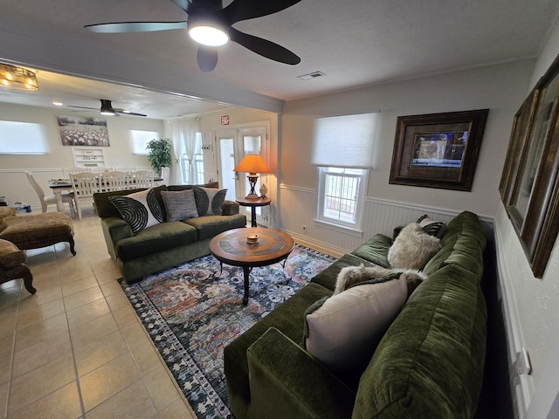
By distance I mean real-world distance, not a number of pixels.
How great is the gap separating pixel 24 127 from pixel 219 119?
14.5ft

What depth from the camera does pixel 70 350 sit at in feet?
5.39

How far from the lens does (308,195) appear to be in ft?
11.6

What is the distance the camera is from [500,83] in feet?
6.36

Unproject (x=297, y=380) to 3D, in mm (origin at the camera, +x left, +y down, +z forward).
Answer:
(-65, 620, 813)

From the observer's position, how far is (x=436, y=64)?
6.62 feet

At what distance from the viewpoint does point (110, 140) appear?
6105 millimetres

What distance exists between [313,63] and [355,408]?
241cm

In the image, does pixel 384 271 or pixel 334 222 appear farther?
pixel 334 222

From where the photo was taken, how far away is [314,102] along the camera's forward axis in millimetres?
3225

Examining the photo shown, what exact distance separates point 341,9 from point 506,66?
65.3 inches

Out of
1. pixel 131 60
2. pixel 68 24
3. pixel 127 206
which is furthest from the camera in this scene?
pixel 127 206

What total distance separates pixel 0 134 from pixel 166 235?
549cm

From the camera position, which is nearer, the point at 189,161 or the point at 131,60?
the point at 131,60

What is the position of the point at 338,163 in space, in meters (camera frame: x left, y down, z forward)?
(-0.81, -0.63, 3.07)

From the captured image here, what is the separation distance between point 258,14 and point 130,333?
2.35 meters

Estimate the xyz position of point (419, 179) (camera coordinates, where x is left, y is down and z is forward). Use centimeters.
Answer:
(-153, -33, 245)

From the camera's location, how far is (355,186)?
3078 millimetres

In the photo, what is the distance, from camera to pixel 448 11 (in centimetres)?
129

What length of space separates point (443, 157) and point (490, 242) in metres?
0.91

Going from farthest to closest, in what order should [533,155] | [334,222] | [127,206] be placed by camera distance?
[334,222], [127,206], [533,155]

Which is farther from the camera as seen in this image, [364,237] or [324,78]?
[364,237]

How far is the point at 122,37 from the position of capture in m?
1.76
